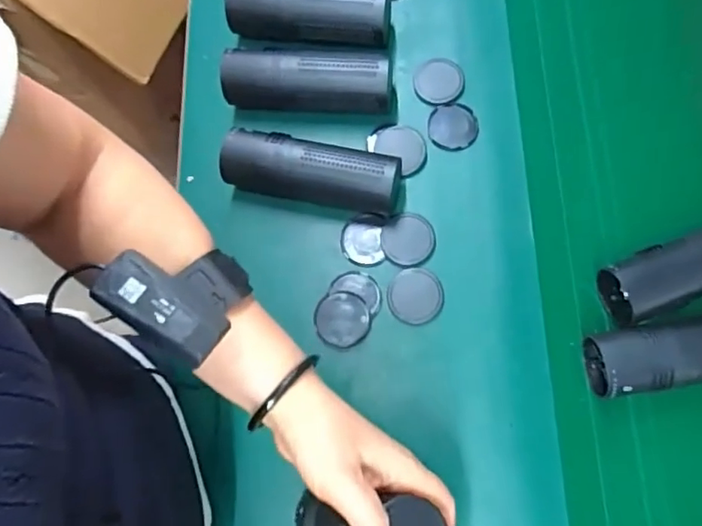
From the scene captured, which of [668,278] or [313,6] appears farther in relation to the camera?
[313,6]

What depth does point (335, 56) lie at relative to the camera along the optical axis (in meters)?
0.543

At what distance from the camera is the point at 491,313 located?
20.24 inches

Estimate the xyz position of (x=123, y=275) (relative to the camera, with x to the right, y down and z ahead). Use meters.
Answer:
(-0.118, 0.006, 0.304)

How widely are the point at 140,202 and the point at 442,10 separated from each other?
0.417 m

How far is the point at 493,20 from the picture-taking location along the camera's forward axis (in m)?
0.577

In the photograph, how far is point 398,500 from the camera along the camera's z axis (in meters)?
0.335

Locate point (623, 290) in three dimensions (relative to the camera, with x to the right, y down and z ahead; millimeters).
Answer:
(238, 24, 479)

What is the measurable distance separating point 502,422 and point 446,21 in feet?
1.366

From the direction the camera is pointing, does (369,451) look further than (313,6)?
No

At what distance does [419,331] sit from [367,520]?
22.7 centimetres

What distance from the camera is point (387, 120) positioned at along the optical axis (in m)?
0.575

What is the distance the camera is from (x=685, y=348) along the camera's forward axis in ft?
1.493

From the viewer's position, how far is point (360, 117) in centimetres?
57.9

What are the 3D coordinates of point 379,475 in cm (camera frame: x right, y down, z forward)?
(1.7, 12.6, 33.7)

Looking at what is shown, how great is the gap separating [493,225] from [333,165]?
165mm

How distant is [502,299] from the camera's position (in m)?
0.517

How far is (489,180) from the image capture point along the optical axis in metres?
0.548

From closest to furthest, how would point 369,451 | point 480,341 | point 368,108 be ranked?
point 369,451 < point 480,341 < point 368,108

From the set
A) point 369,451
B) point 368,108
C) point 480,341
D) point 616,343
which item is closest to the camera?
point 369,451

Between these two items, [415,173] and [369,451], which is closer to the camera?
[369,451]

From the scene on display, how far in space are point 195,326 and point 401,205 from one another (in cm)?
30.1

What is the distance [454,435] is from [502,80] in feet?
1.148
